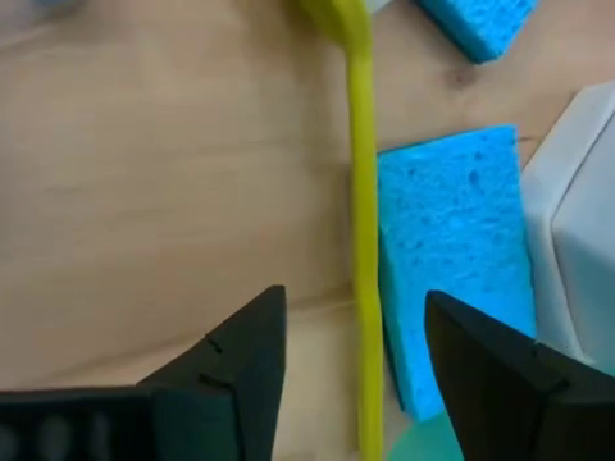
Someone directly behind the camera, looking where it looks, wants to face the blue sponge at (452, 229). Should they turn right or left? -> Right
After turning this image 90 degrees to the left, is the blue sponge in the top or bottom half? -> Top
